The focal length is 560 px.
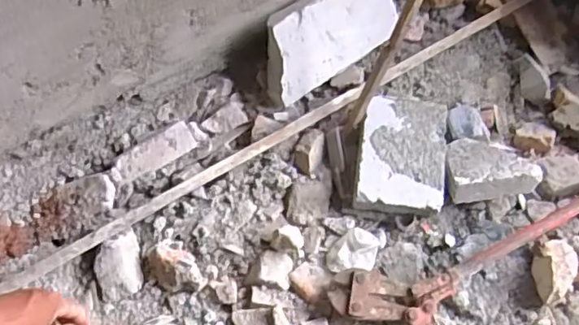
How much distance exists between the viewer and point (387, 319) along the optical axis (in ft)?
3.759

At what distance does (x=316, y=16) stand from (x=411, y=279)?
637mm

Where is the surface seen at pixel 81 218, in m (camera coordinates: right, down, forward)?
(-0.471, 0.126, 1.264)

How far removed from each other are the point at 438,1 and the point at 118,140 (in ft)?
3.043

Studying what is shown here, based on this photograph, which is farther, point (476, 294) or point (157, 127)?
point (157, 127)

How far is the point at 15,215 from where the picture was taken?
4.095ft

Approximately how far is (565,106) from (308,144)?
65.1cm

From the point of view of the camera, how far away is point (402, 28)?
3.830ft

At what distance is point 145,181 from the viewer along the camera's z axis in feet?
4.269

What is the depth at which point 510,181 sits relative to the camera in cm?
125.6

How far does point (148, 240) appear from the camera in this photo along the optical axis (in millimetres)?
1267

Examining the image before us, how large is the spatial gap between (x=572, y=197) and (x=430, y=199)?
341 mm

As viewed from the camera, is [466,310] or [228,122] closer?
[466,310]

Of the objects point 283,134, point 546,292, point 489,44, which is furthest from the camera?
point 489,44

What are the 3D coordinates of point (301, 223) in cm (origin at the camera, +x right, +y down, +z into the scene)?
(2.7, 14.1, 129.2)

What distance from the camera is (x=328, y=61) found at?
1372 mm

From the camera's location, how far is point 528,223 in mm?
1272

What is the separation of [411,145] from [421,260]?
262mm

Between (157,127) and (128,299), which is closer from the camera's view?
(128,299)

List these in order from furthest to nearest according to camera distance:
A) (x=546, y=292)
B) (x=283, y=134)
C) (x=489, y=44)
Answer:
(x=489, y=44) → (x=283, y=134) → (x=546, y=292)

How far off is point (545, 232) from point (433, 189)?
25.5 cm

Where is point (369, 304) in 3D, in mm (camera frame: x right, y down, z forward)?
(166, 293, 1151)

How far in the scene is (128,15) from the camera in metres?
1.114
